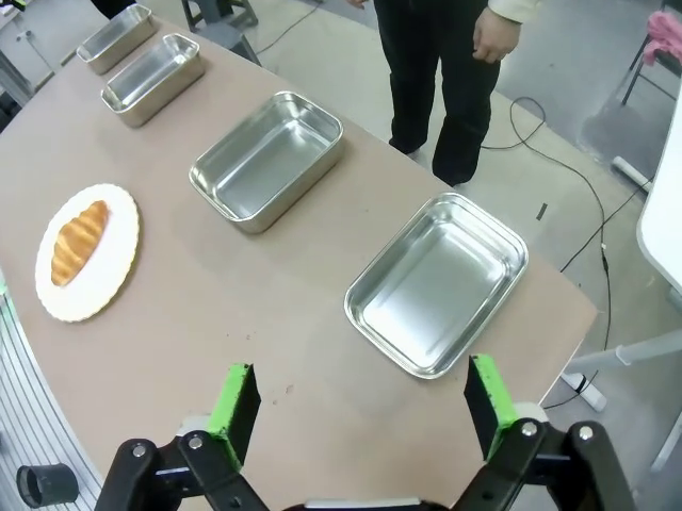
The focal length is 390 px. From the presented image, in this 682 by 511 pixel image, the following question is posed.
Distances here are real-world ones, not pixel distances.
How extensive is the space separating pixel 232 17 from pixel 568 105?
6.487ft

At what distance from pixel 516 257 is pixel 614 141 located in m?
1.658

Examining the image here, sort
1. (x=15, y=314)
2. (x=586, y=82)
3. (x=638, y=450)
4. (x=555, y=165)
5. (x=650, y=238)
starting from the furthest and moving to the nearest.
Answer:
(x=586, y=82) > (x=555, y=165) > (x=638, y=450) > (x=15, y=314) > (x=650, y=238)

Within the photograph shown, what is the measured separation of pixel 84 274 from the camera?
0.485 m

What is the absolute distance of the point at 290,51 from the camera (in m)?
1.888

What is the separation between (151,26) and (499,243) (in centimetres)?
83.1

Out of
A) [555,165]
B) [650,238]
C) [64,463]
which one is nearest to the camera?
[650,238]

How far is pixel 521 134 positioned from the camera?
1.523m

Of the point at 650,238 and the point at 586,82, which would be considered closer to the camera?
the point at 650,238

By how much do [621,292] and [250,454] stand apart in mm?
1465

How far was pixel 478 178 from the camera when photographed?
4.823ft

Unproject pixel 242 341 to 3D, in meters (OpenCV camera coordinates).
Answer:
(-0.116, 0.091, 0.433)

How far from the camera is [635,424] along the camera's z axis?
1.031 m

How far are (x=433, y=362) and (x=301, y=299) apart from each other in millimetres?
166

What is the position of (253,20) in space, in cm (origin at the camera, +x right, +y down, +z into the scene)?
(-55.3, -151.2, 202.5)

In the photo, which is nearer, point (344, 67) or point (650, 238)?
point (650, 238)

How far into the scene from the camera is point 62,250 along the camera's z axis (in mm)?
465

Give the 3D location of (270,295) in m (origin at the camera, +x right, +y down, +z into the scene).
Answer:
(-0.085, 0.038, 0.450)

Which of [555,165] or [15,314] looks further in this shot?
[555,165]

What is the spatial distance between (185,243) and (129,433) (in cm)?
26.5

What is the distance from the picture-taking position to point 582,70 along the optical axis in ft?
5.362

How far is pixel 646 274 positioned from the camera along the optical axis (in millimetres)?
1230

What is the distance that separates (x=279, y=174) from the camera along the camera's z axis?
504 mm
